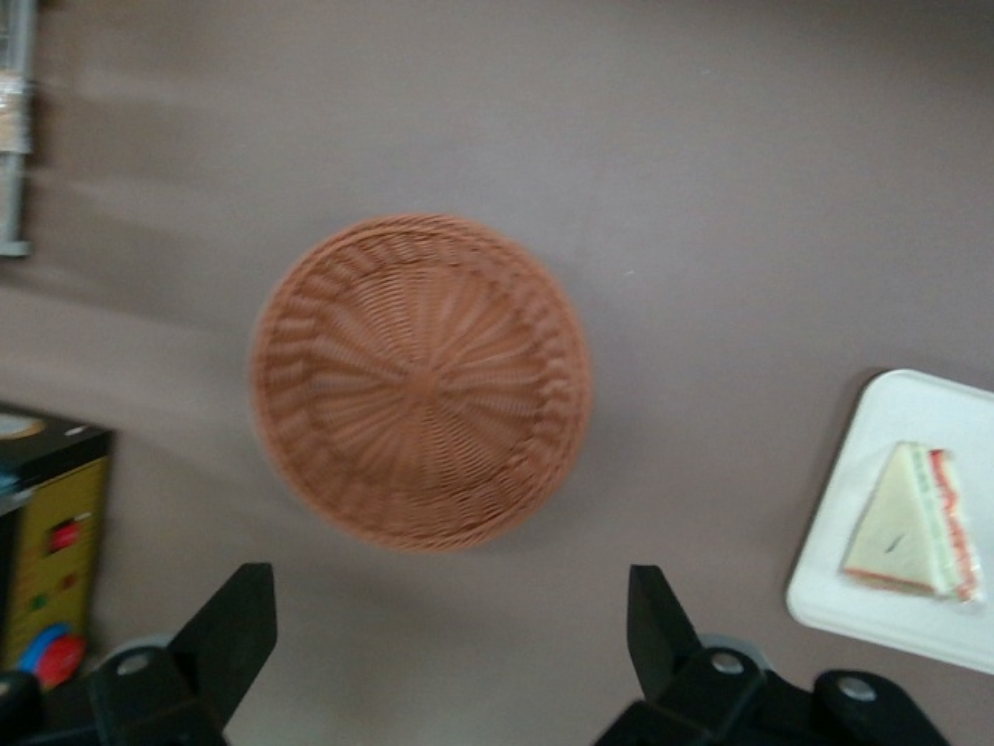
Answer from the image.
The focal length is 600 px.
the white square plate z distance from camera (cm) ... 56.2
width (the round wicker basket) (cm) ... 29.0
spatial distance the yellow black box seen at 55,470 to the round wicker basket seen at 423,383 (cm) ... 32.1
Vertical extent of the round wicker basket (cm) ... 5.5
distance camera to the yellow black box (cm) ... 51.1
